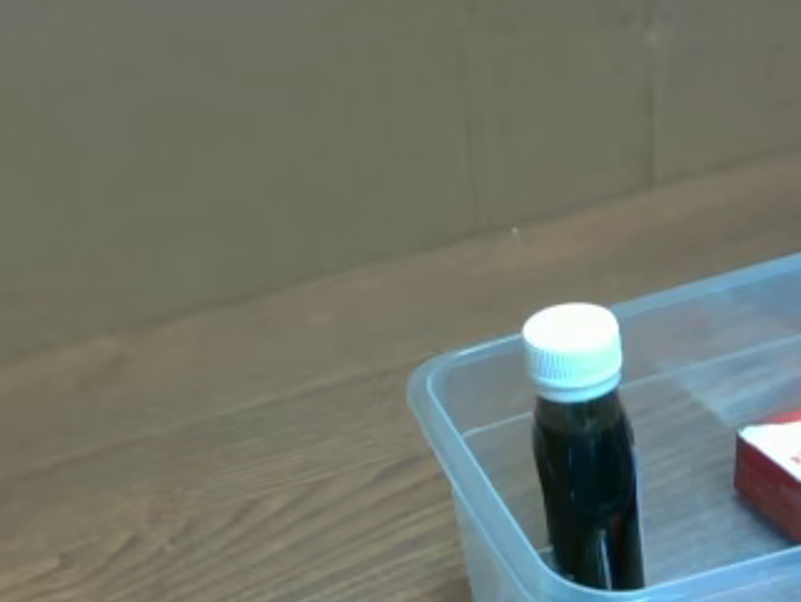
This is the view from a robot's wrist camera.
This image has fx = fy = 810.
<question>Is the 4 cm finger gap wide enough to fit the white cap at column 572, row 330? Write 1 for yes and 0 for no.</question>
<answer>1</answer>
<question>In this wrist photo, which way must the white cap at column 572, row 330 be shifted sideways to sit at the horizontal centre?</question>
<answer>left</answer>
